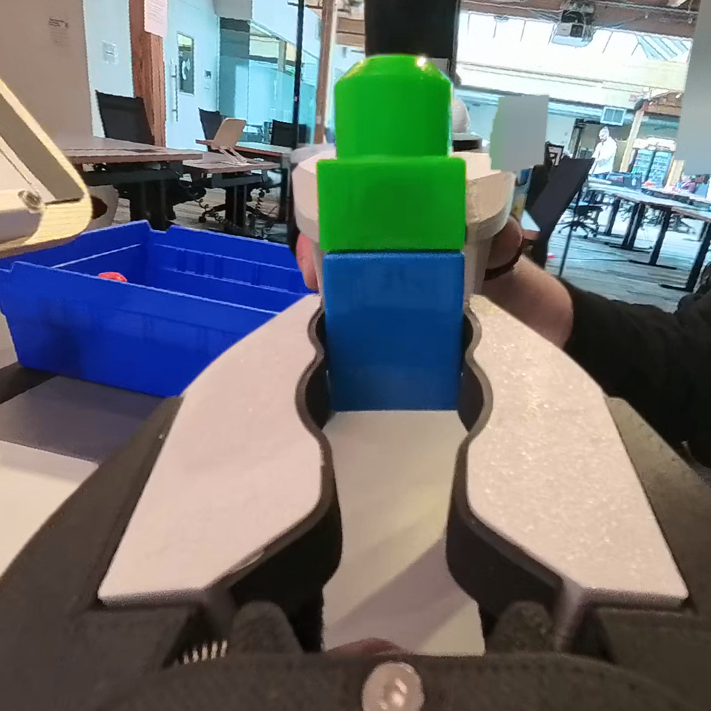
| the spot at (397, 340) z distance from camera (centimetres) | 11.5 |
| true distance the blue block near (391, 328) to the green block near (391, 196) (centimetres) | 2.8 |
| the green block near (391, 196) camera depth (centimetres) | 10.5 |
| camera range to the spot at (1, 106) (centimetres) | 32.1 |
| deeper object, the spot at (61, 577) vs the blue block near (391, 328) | blue block near (391, 328) |
